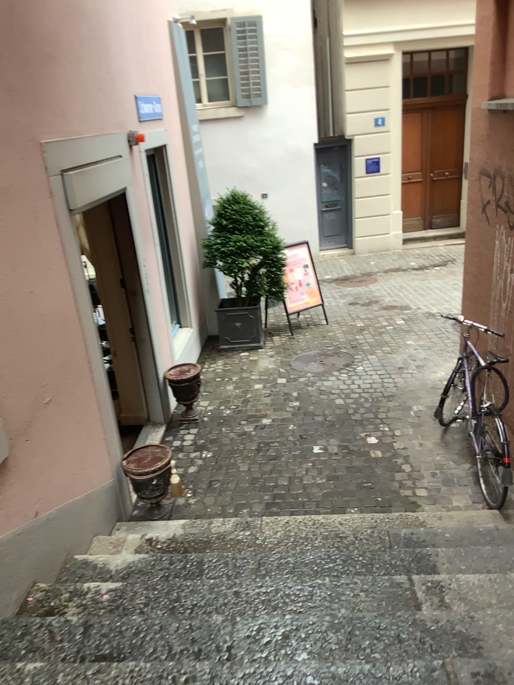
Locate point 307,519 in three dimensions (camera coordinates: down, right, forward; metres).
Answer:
(1.16, 0.33, 3.56)

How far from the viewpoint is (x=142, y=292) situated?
484cm

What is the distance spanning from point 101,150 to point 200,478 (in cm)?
252

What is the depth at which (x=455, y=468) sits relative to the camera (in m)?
4.21

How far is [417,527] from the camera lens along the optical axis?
3348 mm

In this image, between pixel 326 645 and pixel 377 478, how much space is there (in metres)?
2.30

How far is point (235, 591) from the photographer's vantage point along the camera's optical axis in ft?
8.16

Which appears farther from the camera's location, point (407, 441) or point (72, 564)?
point (407, 441)

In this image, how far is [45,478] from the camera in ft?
9.43

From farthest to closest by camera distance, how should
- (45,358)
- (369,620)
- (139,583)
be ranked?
1. (45,358)
2. (139,583)
3. (369,620)

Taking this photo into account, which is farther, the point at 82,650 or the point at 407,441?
the point at 407,441

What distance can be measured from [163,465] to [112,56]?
3.12 meters

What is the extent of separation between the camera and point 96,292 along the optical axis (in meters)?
4.85

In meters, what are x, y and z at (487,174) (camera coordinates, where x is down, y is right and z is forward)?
(-1.23, 1.76, 4.33)

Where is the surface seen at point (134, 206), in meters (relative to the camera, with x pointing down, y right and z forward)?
(-1.06, -1.01, 4.68)

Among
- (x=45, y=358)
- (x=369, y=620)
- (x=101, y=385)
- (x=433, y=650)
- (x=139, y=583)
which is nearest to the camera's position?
(x=433, y=650)

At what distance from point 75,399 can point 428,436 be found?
9.64ft

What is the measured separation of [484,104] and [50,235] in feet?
10.7

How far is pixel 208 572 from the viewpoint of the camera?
8.93 ft

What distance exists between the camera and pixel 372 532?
3.28 m

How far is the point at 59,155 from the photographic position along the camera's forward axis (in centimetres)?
322

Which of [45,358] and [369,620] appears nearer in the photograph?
[369,620]

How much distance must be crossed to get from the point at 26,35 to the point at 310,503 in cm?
329
